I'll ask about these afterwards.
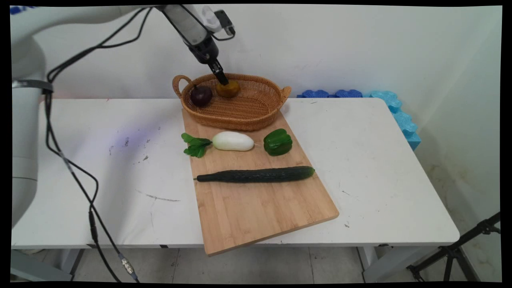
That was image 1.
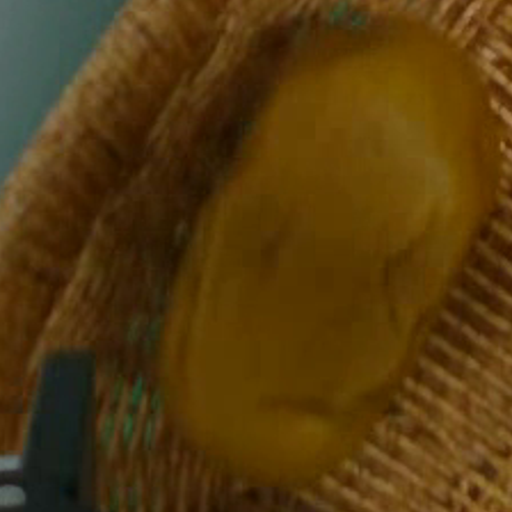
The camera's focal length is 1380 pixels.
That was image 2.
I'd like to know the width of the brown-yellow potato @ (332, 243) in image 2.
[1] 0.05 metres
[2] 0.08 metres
[1] 0.05 metres
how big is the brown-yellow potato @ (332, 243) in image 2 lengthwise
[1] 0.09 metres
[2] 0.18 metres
[1] 0.09 metres
